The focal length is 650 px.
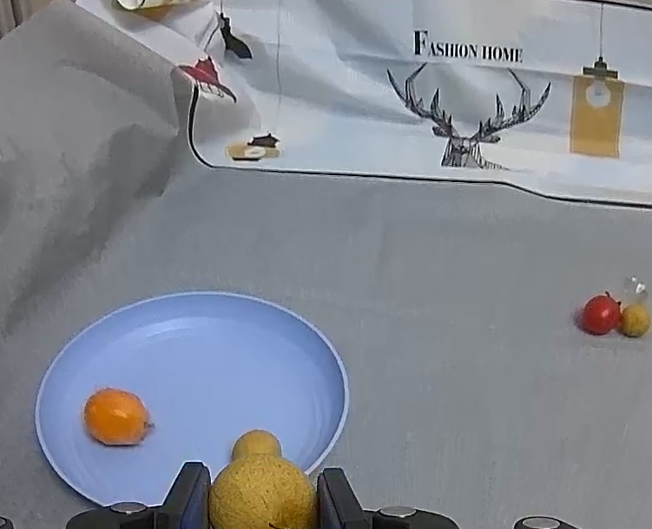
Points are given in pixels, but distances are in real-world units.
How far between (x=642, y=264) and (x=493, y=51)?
299mm

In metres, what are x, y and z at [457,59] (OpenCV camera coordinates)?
(0.152, -0.237, 0.713)

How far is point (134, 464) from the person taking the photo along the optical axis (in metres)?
0.367

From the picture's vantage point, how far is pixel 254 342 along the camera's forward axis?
1.493 ft

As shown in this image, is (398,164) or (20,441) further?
(398,164)

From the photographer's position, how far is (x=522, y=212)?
619 mm

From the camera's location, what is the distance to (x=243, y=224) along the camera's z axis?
23.84 inches

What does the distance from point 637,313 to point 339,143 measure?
0.396 m

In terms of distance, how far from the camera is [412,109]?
754mm

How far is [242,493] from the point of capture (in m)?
0.127

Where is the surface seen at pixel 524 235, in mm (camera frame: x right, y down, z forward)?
(187, -30, 592)

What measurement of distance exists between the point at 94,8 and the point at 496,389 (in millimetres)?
527

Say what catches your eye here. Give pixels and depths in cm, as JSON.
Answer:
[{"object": "yellow-brown fruit", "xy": [263, 507], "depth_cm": 12.5}]

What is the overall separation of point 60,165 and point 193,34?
0.281m

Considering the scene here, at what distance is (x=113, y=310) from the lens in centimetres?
48.9

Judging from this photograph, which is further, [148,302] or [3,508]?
[148,302]

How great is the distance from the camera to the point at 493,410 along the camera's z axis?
16.59 inches

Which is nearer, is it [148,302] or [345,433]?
[345,433]
